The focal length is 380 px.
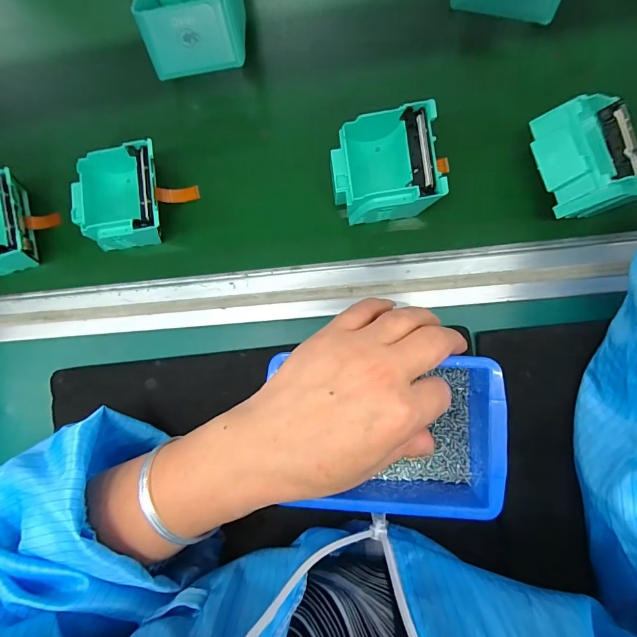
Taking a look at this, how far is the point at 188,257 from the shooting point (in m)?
0.368

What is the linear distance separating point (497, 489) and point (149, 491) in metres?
0.206

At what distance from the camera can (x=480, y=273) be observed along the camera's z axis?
0.969 ft

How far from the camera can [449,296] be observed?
0.964ft

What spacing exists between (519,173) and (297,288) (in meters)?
0.201

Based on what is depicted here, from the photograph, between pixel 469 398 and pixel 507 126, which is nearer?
pixel 469 398

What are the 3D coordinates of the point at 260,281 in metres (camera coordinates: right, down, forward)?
(-0.049, -0.031, 0.319)

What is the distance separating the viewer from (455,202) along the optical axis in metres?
0.319

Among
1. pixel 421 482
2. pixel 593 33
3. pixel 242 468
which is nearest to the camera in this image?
pixel 242 468

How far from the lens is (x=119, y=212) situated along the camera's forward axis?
331 millimetres

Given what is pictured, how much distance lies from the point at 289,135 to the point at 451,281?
0.206 metres

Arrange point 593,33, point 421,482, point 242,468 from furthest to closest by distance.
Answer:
point 593,33
point 421,482
point 242,468

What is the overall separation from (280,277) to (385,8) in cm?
26.0

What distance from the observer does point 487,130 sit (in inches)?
12.36

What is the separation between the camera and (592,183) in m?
0.244

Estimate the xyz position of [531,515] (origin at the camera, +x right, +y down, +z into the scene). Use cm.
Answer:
(15.2, 14.1, 27.1)

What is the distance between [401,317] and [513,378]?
11.6 cm

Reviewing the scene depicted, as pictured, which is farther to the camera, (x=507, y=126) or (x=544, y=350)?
(x=507, y=126)

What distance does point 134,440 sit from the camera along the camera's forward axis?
285 mm

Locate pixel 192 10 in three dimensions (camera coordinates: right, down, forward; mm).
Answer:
(-98, -240, 295)

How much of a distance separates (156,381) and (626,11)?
47.7 centimetres

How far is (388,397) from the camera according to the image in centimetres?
20.4

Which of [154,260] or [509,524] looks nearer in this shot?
[509,524]
